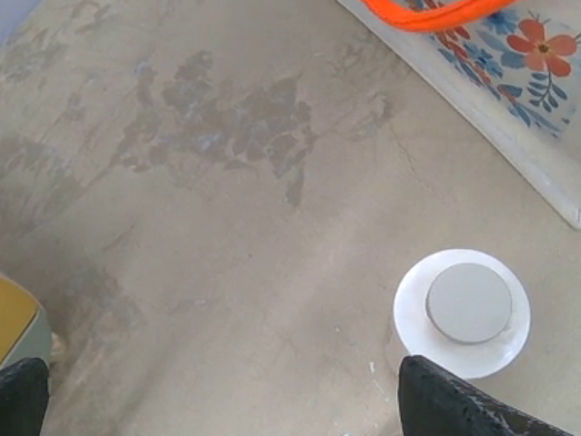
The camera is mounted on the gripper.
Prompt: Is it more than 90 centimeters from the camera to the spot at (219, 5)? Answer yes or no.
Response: No.

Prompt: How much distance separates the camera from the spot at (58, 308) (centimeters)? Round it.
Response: The camera is 47 centimeters from the spot at (58, 308).

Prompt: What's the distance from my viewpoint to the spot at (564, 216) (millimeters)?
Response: About 452 millimeters.

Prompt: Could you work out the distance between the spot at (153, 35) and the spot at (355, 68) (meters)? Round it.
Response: It comes to 0.19 meters.

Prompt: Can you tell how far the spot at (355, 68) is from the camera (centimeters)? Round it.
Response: I'd estimate 52 centimeters.

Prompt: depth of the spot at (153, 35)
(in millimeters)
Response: Approximately 555 millimeters.

